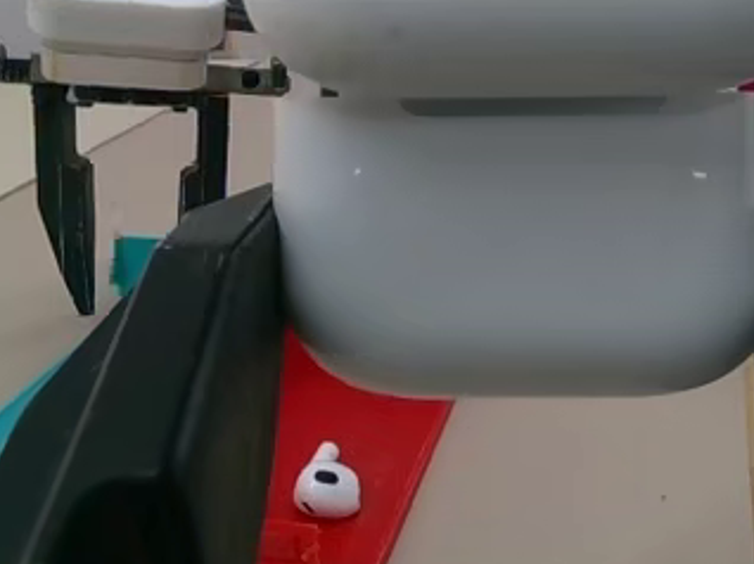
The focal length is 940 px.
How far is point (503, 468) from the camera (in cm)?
26.2
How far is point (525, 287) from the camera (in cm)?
8.6
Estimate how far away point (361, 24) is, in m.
0.07
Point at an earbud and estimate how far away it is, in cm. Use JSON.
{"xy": [328, 494], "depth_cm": 24.0}
